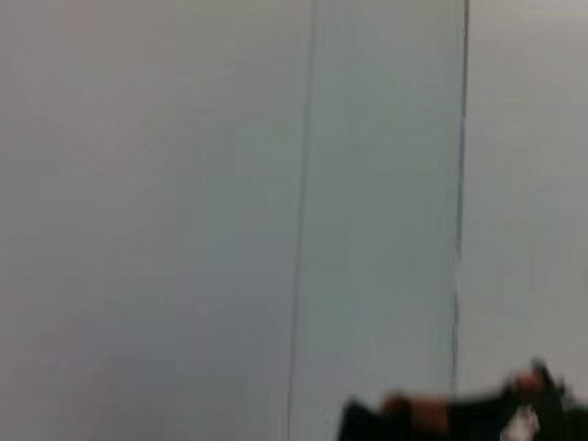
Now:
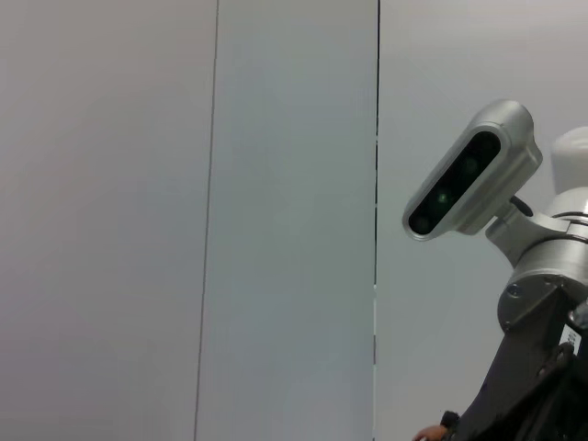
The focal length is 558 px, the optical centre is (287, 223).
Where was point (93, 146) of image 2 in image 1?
[206, 128]
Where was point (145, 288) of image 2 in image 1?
[249, 257]
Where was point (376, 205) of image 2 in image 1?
[461, 182]
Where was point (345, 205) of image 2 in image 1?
[430, 182]
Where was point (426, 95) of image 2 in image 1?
[516, 71]
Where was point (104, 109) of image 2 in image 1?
[215, 95]
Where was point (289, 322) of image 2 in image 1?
[376, 293]
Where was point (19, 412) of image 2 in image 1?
[149, 358]
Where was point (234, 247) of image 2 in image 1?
[326, 221]
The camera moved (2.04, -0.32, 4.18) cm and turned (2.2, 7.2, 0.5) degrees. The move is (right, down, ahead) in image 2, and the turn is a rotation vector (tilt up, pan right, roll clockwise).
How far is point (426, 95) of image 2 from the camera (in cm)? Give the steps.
In image 1: (516, 71)
Lens distortion: small
Corrected for the turn = (516, 71) rotated by (-2.2, -7.2, -0.5) degrees = (435, 98)
Shift in x = 435 - 426 = 9 px, too small to triangulate
Depth by eye ~ 84.0 cm
